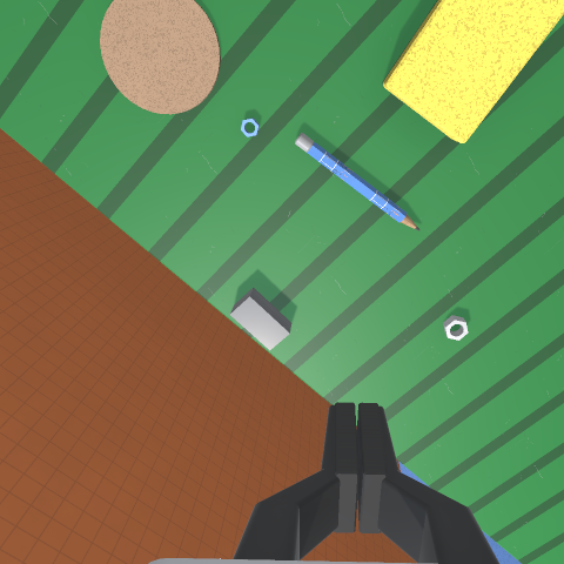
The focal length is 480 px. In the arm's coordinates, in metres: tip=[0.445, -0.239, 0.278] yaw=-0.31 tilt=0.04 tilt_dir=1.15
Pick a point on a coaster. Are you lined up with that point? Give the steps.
Coaster: pixel (160, 53)
Spot straight below the gripper: (341, 221)
Gap right in the picture ≈ -0.139 m
Gap up in the picture ≈ 0.128 m
Picture right, in the arm's axes = (cos(yaw), sin(yaw)) = (cos(-0.31), sin(-0.31)) = (0.952, -0.305)
Picture up, in the arm's axes = (-sin(yaw), cos(yaw)) = (0.305, 0.952)
Move = gap right × picture right + gap up × picture up = -0.139 × (0.952, -0.305) + 0.128 × (0.305, 0.952) = (-0.093, 0.164) m
Target = tip + move = (0.445, -0.239) + (-0.093, 0.164) = (0.352, -0.075) m
Length of the move = √((-0.093)² + 0.164²) = 0.189 m
Lined up (within 0.02 m)? 0.189 ≥ 0.02, so no
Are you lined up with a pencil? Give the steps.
Pencil: pixel (354, 180)
Spot straight below the gripper: (341, 221)
Gap right in the picture ≈ 0.010 m
Gap up in the picture ≈ 0.038 m
Picture right, in the arm's axes = (cos(yaw), sin(yaw)) = (cos(-0.31), sin(-0.31)) = (0.952, -0.305)
Picture up, in the arm's axes = (-sin(yaw), cos(yaw)) = (0.305, 0.952)
Move = gap right × picture right + gap up × picture up = 0.010 × (0.952, -0.305) + 0.038 × (0.305, 0.952) = (0.021, 0.033) m
Target = tip + move = (0.445, -0.239) + (0.021, 0.033) = (0.466, -0.206) m
Length of the move = √(0.021² + 0.033²) = 0.039 m
Lined up (within 0.02 m)? 0.039 ≥ 0.02, so no
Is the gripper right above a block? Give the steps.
Block: pixel (261, 319)
Spot straight below the gripper: (341, 221)
Gap right in the picture ≈ -0.068 m
Gap up in the picture ≈ -0.084 m
Picture right, in the arm's axes = (cos(yaw), sin(yaw)) = (cos(-0.31), sin(-0.31)) = (0.952, -0.305)
Picture up, in the arm's axes = (-sin(yaw), cos(yaw)) = (0.305, 0.952)
Move = gap right × picture right + gap up × picture up = -0.068 × (0.952, -0.305) + (-0.084) × (0.305, 0.952) = (-0.090, -0.059) m
Target = tip + move = (0.445, -0.239) + (-0.090, -0.059) = (0.355, -0.298) m
Length of the move = √((-0.090)² + (-0.059)²) = 0.108 m
Lined up (within 0.02 m)? 0.108 ≥ 0.02, so no
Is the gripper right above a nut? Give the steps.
Nut: pixel (246, 132)
Spot straight below the gripper: (341, 221)
Gap right in the picture ≈ -0.077 m
Gap up in the picture ≈ 0.073 m
Picture right, in the arm's axes = (cos(yaw), sin(yaw)) = (cos(-0.31), sin(-0.31)) = (0.952, -0.305)
Picture up, in the arm's axes = (-sin(yaw), cos(yaw)) = (0.305, 0.952)
Move = gap right × picture right + gap up × picture up = -0.077 × (0.952, -0.305) + 0.073 × (0.305, 0.952) = (-0.051, 0.093) m
Target = tip + move = (0.445, -0.239) + (-0.051, 0.093) = (0.394, -0.146) m
Length of the move = √((-0.051)² + 0.093²) = 0.106 m
Lined up (within 0.02 m)? 0.106 ≥ 0.02, so no
